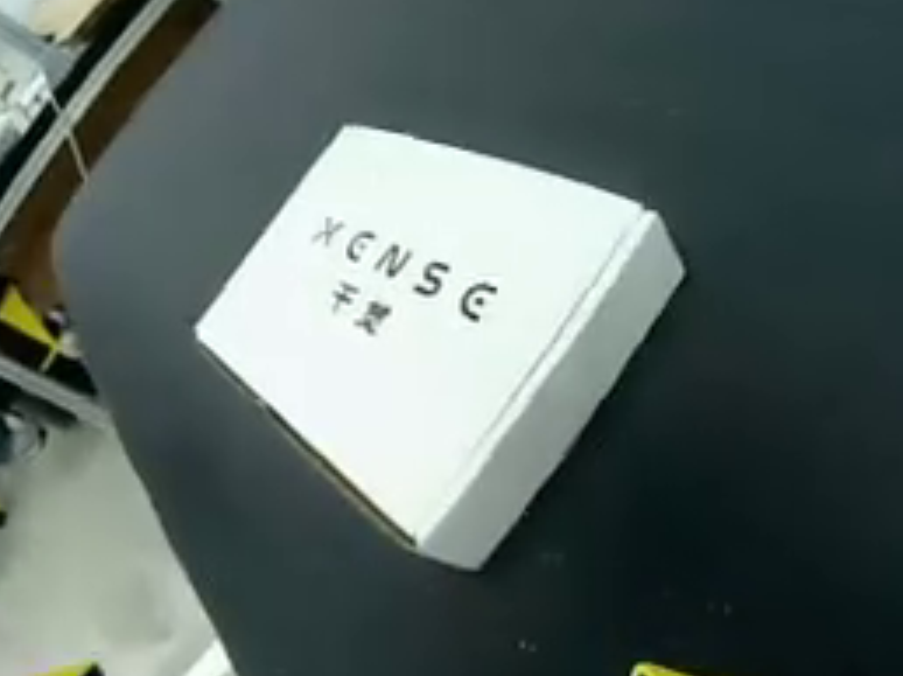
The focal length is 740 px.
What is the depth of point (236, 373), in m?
0.354
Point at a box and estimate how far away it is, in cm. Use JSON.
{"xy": [435, 309], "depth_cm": 28.6}
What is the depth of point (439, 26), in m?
0.453
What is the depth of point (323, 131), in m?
0.483
